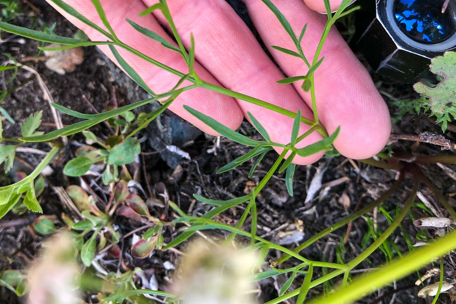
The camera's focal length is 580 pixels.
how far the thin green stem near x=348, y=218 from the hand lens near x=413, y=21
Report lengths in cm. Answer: 5.7
